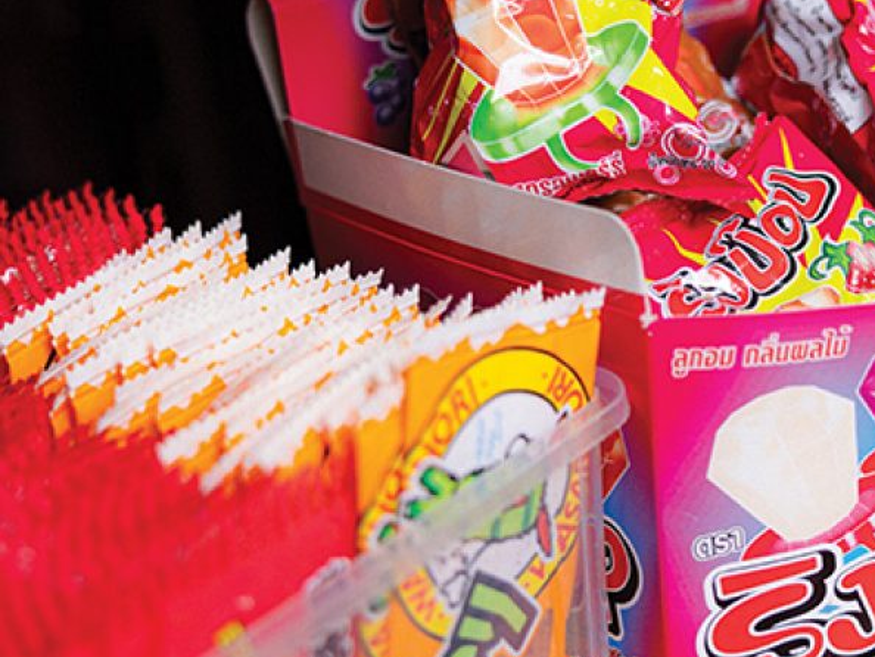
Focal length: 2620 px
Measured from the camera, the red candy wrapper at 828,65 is 59.7 cm away.
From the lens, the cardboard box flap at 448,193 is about 53.3 cm away.
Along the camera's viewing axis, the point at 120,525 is 45.5 cm out.
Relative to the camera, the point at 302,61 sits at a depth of 58.3 cm.
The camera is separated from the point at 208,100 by 72.8 cm.
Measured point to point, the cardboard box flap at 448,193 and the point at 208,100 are 21.4 cm apart.
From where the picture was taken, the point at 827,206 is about 56.1 cm away.
